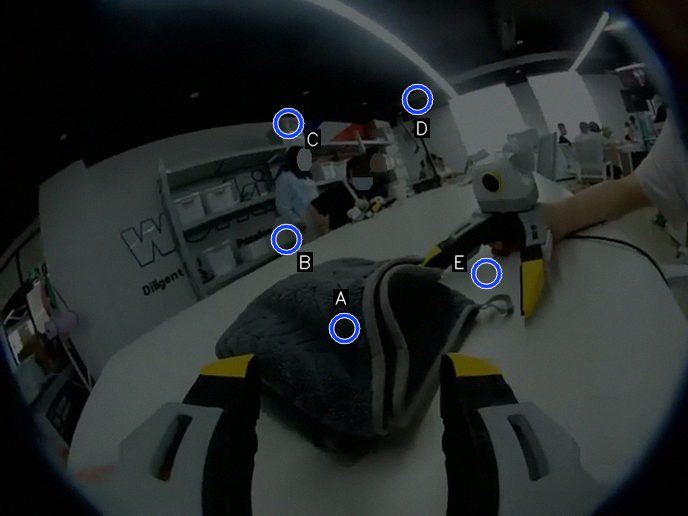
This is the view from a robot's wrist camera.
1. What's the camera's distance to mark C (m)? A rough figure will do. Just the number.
2.6
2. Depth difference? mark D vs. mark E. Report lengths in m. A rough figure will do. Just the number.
4.3
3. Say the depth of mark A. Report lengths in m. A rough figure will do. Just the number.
0.1
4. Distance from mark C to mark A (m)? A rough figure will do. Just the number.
3.2
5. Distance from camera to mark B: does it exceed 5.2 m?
No
